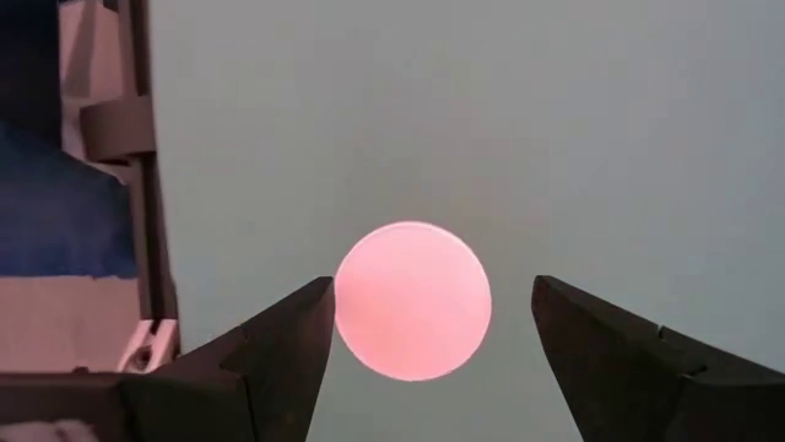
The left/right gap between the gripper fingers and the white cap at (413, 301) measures 0.5 cm left.
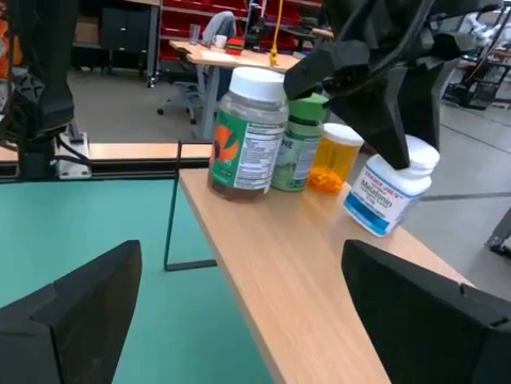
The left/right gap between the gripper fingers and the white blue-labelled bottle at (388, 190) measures 13.9 cm right.
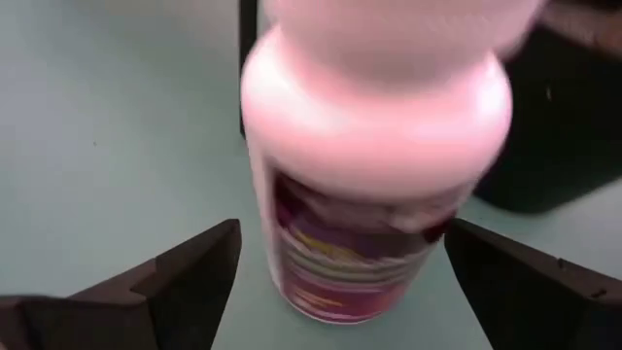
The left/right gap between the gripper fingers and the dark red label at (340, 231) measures 0.4 cm left.
